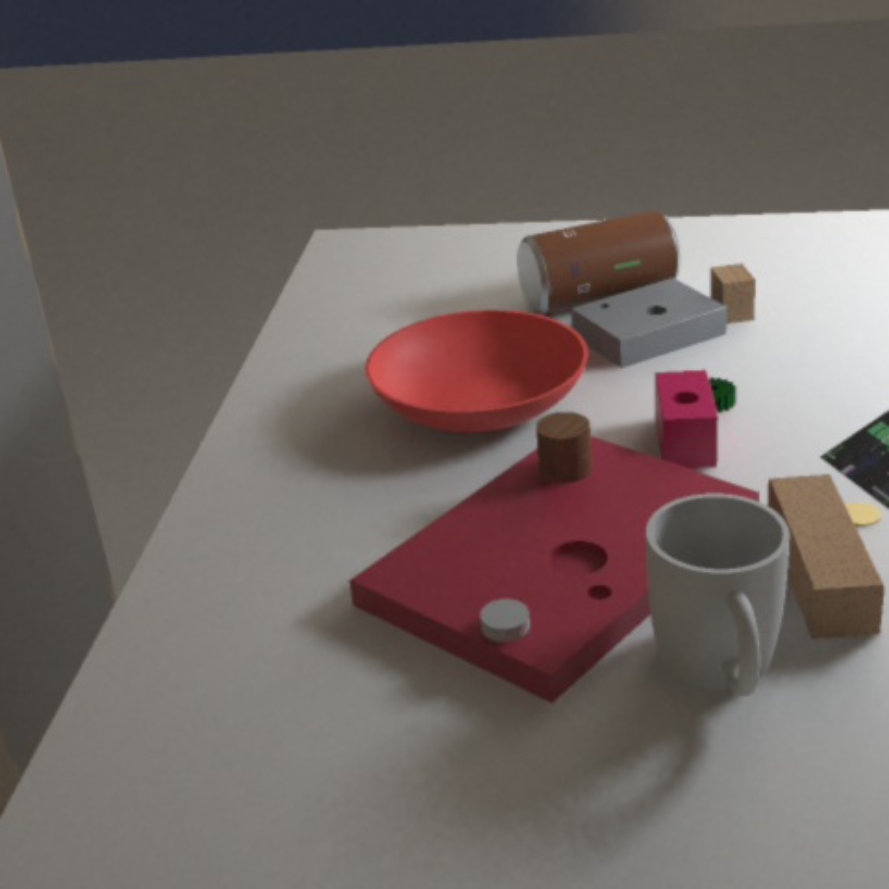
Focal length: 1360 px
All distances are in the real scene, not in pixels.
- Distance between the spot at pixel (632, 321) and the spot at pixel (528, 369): 9.2 cm
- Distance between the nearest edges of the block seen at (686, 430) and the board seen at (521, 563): 1.5 cm
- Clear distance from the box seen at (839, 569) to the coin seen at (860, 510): 0.8 cm
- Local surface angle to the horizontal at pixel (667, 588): 89°
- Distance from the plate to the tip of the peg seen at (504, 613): 0.9 cm
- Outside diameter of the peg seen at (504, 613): 2.7 cm
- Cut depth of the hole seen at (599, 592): 0.5 cm
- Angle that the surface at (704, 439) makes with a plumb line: 0°
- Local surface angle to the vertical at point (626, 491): 90°
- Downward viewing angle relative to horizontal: 30°
